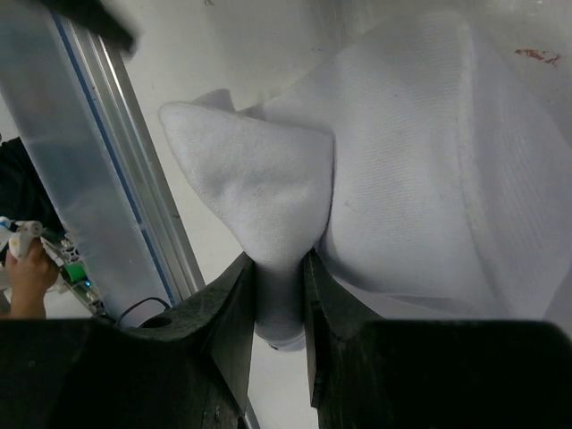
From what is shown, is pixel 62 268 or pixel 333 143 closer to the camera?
pixel 333 143

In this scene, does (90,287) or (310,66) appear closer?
(310,66)

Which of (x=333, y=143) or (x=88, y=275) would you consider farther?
(x=88, y=275)

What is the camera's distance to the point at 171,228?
27.4cm

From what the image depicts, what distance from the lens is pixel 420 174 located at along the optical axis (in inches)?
4.30

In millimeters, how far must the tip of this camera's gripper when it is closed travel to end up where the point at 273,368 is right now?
131

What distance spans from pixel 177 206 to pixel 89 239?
1.208 ft

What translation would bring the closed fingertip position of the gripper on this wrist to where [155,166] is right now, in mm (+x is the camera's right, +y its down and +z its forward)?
(-94, -52, 103)

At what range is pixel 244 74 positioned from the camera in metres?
0.149

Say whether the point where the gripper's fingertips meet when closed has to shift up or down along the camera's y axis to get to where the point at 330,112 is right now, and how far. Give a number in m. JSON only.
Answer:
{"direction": "up", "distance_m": 0.053}

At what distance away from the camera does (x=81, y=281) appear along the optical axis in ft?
2.552

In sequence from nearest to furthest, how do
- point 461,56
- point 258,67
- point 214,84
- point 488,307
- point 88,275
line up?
1. point 461,56
2. point 488,307
3. point 258,67
4. point 214,84
5. point 88,275

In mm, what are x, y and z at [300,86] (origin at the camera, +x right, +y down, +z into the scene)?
(3, -45, 126)

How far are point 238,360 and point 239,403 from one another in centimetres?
1.2

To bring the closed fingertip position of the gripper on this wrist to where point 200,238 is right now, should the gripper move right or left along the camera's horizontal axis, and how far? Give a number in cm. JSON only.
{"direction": "left", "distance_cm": 5.9}

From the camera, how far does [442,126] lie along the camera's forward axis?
0.099 meters

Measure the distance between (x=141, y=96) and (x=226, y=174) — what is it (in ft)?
0.458

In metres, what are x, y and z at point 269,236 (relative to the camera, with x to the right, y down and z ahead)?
(-0.009, 0.009, 0.128)

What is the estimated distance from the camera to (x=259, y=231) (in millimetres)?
129

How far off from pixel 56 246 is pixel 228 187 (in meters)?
0.742

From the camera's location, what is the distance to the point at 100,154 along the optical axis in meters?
0.323

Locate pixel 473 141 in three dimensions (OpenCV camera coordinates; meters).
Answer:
(0.049, -0.019, 0.094)

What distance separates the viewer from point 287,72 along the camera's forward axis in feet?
0.431

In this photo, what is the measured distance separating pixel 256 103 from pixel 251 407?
0.891 ft

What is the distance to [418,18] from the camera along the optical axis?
3.60 inches

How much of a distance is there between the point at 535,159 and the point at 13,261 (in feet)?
3.055

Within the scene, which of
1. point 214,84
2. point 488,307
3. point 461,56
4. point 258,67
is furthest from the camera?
point 214,84
